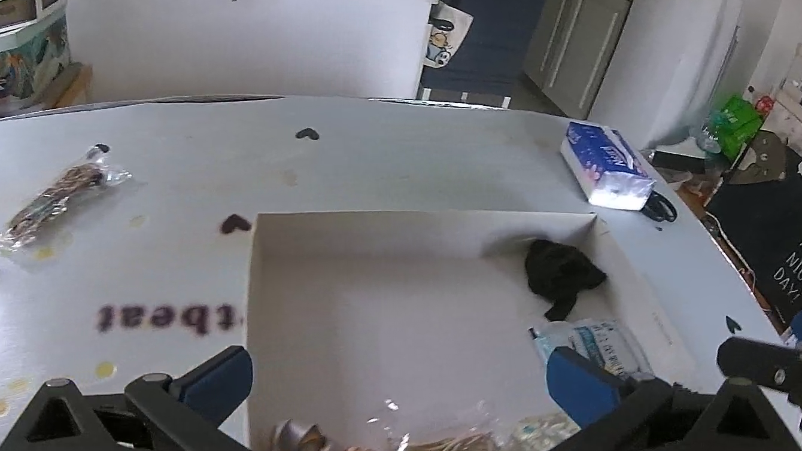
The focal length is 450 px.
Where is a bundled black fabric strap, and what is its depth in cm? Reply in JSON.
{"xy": [558, 270], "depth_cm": 37.0}
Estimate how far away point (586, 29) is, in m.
2.025
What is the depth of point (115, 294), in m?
0.308
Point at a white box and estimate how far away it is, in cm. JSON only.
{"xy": [415, 310], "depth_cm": 35.2}
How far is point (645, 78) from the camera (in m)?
1.674
